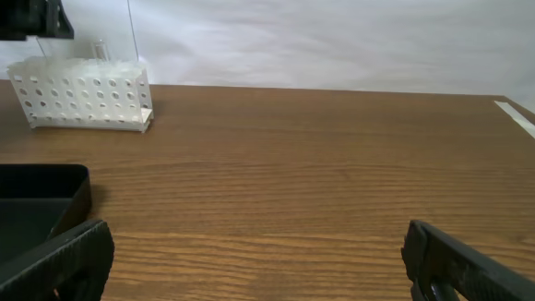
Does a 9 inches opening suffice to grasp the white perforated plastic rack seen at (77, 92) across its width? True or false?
true
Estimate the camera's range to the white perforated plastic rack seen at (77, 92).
about 42.9 centimeters
